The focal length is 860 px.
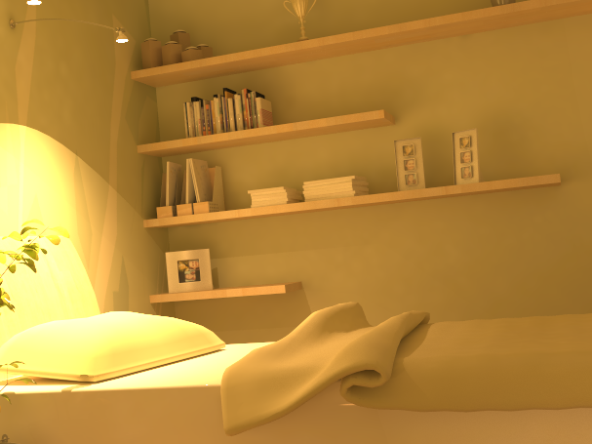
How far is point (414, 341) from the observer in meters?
2.71

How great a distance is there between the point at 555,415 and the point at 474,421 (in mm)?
192

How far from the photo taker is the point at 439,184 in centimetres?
441

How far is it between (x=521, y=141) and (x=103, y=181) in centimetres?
205

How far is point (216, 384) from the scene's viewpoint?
2.41 m

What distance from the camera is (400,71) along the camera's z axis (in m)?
4.47

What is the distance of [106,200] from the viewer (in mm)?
4190

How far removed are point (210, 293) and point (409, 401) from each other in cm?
237

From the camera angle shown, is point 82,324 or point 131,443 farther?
point 82,324

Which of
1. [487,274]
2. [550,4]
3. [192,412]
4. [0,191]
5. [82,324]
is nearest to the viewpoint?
[192,412]

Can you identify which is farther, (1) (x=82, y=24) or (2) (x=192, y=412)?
(1) (x=82, y=24)

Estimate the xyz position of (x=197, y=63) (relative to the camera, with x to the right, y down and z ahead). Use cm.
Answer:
(-51, -82, 447)

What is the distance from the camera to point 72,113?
3956 millimetres

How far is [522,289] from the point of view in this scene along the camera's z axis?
430cm

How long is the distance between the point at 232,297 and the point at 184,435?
2303mm

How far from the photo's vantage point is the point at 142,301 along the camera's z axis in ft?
14.6

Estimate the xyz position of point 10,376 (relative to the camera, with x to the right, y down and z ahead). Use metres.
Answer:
(-1.00, 0.54, 2.98)

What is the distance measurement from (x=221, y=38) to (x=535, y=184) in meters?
1.88

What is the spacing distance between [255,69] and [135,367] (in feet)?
7.57

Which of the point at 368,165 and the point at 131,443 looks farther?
the point at 368,165

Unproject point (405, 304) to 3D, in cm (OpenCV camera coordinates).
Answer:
(55, 42, 446)

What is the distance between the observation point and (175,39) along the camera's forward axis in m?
4.69

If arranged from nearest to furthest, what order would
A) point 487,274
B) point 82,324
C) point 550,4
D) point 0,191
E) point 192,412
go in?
1. point 192,412
2. point 82,324
3. point 0,191
4. point 550,4
5. point 487,274
